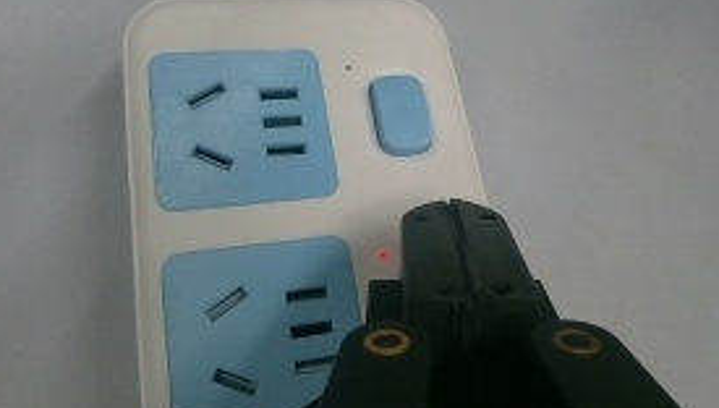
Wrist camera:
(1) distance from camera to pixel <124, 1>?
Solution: 156 mm
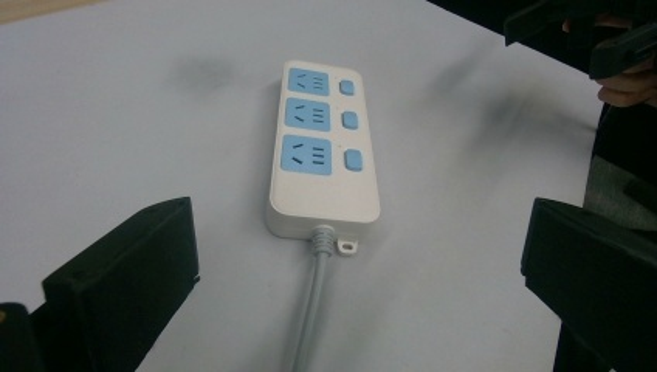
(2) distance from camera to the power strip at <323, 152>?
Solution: 236 mm
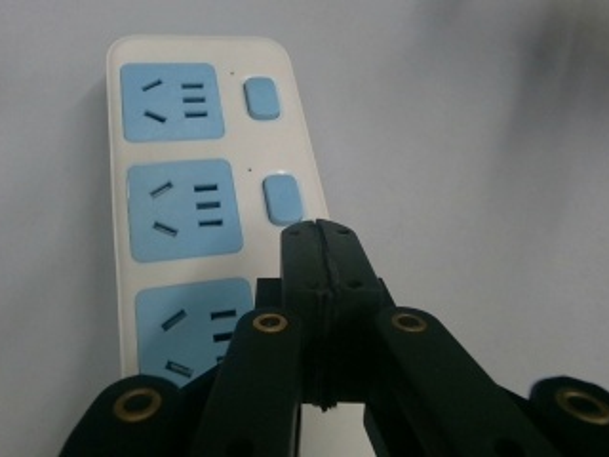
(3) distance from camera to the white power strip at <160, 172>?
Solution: 134 mm
